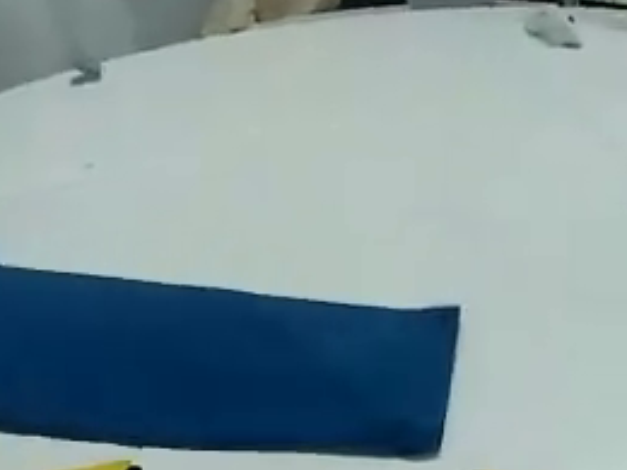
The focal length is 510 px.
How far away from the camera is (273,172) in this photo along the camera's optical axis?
49.9cm

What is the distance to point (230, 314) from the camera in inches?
12.34

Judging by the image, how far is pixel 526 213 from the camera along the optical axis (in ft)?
1.267

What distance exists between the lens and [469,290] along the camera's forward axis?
316 millimetres

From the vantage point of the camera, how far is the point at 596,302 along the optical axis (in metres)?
0.288

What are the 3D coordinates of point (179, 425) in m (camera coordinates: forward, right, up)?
(0.245, -0.068, -0.099)

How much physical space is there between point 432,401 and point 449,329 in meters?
0.055

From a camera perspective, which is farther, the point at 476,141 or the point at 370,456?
the point at 476,141

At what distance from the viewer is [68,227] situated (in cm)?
45.2

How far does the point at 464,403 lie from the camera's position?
242mm

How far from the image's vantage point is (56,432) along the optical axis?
24.4 cm

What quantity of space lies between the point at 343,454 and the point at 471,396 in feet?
0.238

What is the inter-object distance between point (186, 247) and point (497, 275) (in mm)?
235

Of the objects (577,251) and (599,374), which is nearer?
(599,374)

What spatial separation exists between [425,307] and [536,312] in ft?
0.231

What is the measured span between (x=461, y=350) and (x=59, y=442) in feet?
0.754

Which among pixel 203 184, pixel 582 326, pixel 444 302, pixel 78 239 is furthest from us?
pixel 203 184

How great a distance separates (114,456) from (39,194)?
40.8cm

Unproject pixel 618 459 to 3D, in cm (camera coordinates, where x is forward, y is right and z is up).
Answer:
(19.5, 14.7, -10.5)

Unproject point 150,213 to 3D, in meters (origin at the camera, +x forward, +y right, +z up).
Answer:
(0.453, -0.149, 0.020)

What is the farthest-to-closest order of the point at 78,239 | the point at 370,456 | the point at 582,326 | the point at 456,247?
the point at 78,239 → the point at 456,247 → the point at 582,326 → the point at 370,456

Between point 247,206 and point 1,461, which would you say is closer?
point 1,461

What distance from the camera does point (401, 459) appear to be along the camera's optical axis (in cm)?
21.9
